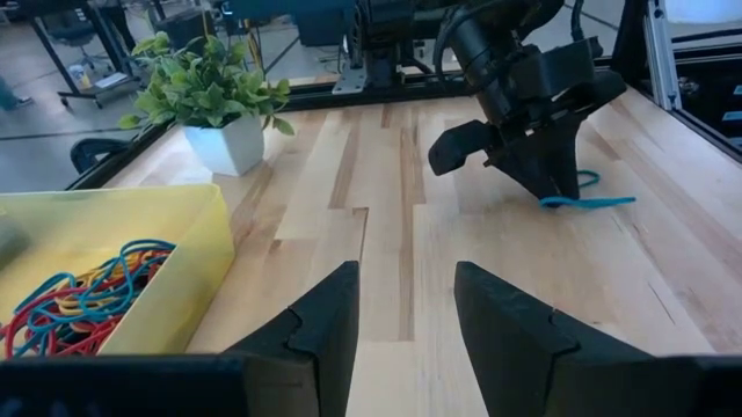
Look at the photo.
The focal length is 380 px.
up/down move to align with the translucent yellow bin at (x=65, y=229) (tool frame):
Down: 85 mm.
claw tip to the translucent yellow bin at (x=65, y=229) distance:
402 mm.
